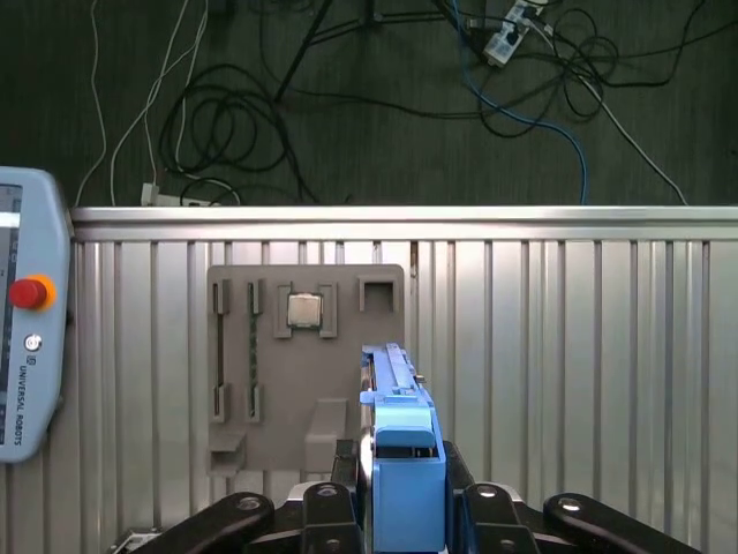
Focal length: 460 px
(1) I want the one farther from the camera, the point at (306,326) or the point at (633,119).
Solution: point at (633,119)
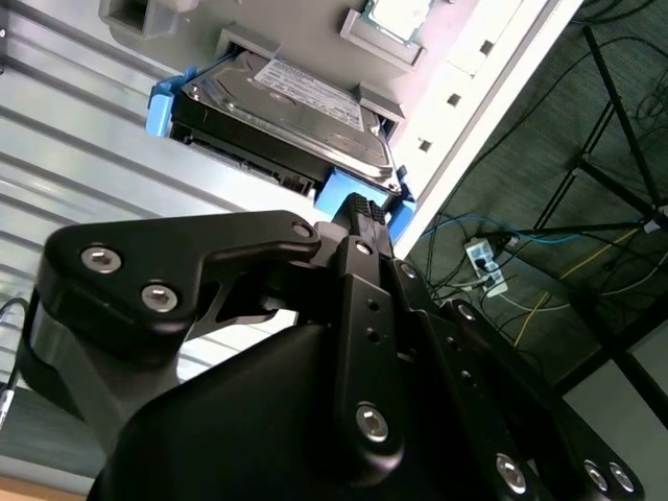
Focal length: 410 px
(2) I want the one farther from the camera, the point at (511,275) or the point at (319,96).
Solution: point at (511,275)
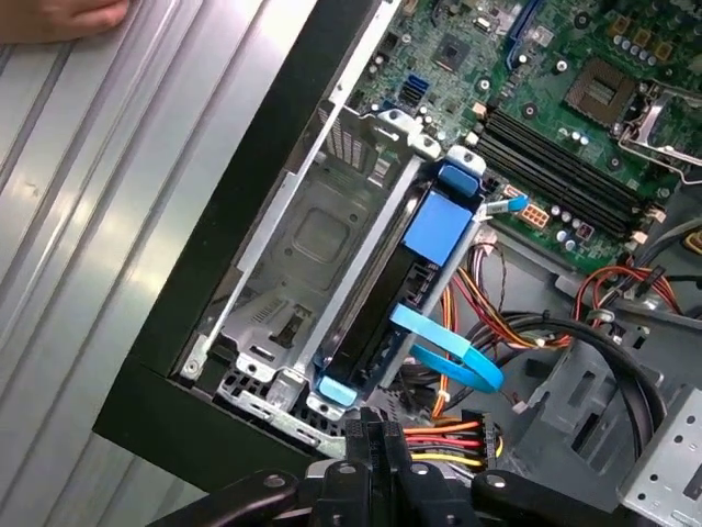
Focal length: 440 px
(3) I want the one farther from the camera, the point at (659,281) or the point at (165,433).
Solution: point at (659,281)
